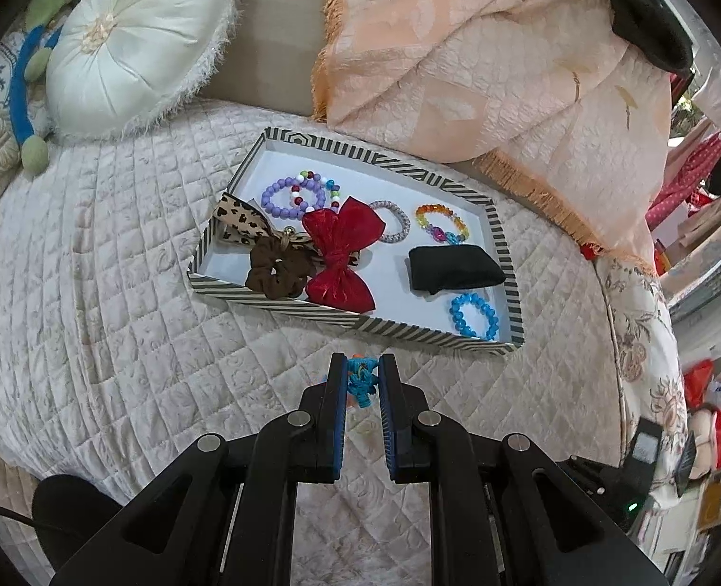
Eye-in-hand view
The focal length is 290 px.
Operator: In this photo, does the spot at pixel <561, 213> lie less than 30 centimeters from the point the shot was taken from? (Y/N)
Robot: N
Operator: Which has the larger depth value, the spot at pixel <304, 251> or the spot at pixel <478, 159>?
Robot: The spot at pixel <478, 159>
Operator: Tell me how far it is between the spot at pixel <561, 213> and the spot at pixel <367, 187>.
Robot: ~41.7 centimeters
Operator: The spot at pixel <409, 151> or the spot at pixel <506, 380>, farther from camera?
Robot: The spot at pixel <409, 151>
